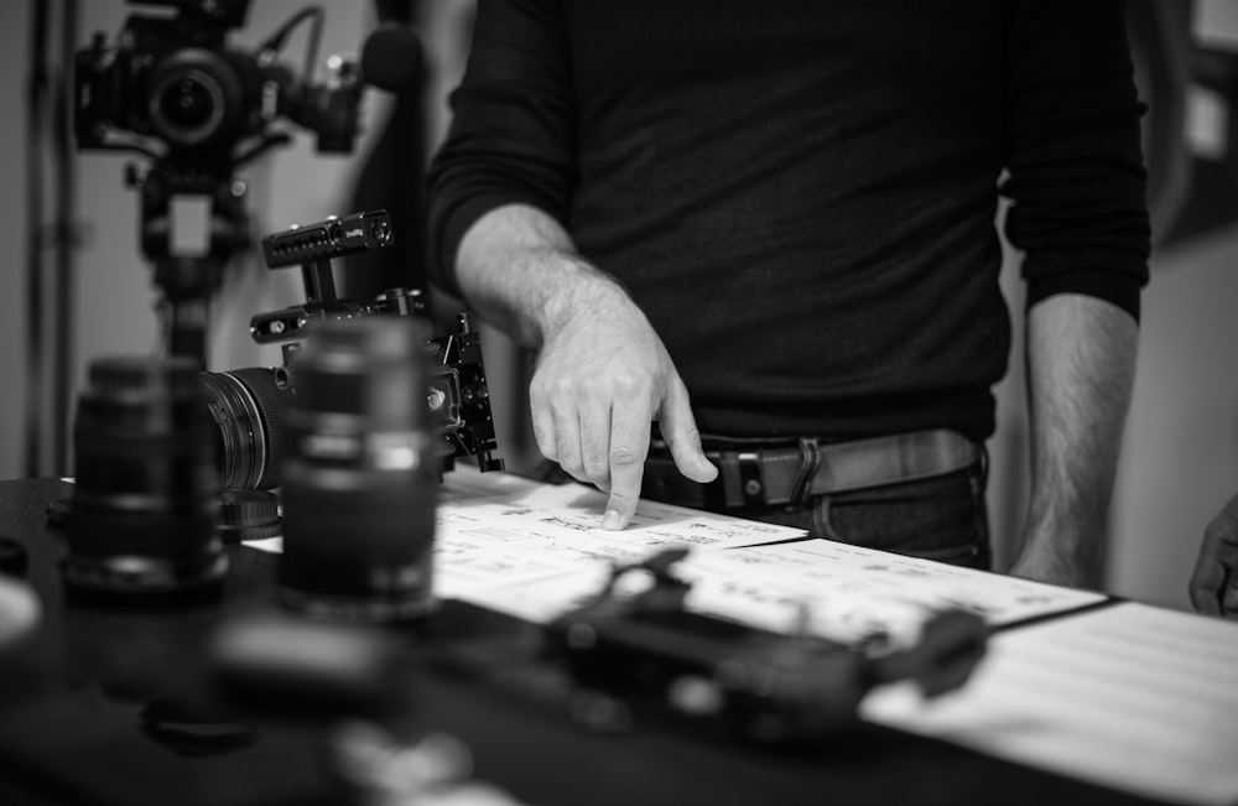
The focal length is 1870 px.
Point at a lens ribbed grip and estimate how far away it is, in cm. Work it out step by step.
Location: (270, 416)
Opposite edges: (261, 367), (279, 484)
Apparent span = sqrt((279 - 261)^2 + (484 - 367)^2) = 118 px
Actual span ≈ 8.4 cm
Depth = focal length * actual span / apparent span = 1870 * 8.4 / 118 = 133.1 cm
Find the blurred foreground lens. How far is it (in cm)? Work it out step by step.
Location: (362, 473)
Opposite edges: (357, 619), (369, 317)
Apparent span = sqrt((369 - 357)^2 + (619 - 317)^2) = 302 px
Actual span ≈ 15.8 cm
Depth = focal length * actual span / apparent span = 1870 * 15.8 / 302 = 97.8 cm
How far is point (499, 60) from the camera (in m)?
1.700
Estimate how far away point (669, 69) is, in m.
1.601
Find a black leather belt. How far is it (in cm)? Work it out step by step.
Location: (807, 469)
Opposite edges: (641, 487), (981, 450)
Apparent span = sqrt((981 - 641)^2 + (487 - 450)^2) = 342 px
Actual span ≈ 28.1 cm
Depth = focal length * actual span / apparent span = 1870 * 28.1 / 342 = 153.6 cm
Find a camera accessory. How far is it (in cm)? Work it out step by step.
Location: (739, 660)
Opposite edges: (546, 641), (966, 679)
Apparent span = sqrt((966 - 546)^2 + (679 - 641)^2) = 422 px
Actual span ≈ 20.6 cm
Depth = focal length * actual span / apparent span = 1870 * 20.6 / 422 = 91.3 cm
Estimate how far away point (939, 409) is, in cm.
157.8
